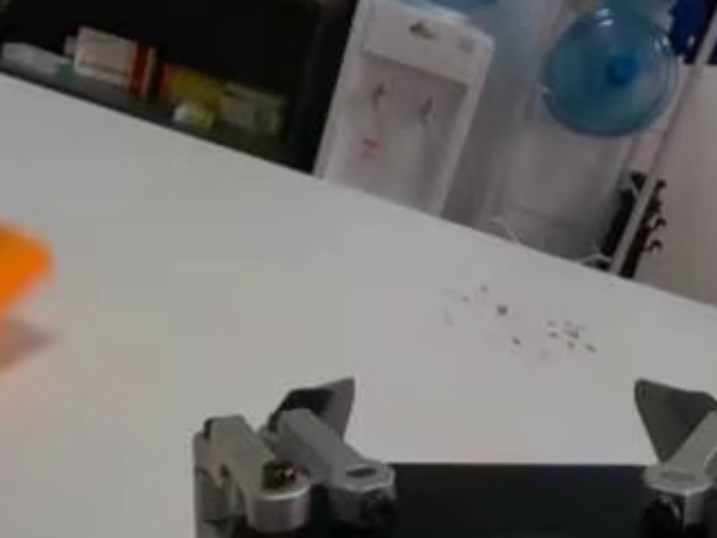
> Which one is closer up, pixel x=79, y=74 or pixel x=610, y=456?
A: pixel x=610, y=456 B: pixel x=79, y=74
A
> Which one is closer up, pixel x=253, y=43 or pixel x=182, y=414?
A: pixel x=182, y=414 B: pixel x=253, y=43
A
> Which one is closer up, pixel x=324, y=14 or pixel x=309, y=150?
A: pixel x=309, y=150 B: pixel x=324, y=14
B
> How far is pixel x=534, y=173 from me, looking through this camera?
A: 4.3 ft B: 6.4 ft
B
